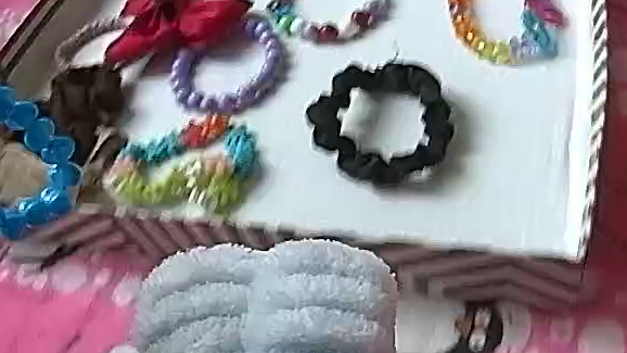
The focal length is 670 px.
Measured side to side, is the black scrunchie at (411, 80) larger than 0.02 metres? Yes
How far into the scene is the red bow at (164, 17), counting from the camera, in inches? 14 inches
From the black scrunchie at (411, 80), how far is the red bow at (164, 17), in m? 0.16 metres
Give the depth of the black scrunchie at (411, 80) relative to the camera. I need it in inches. 11 inches
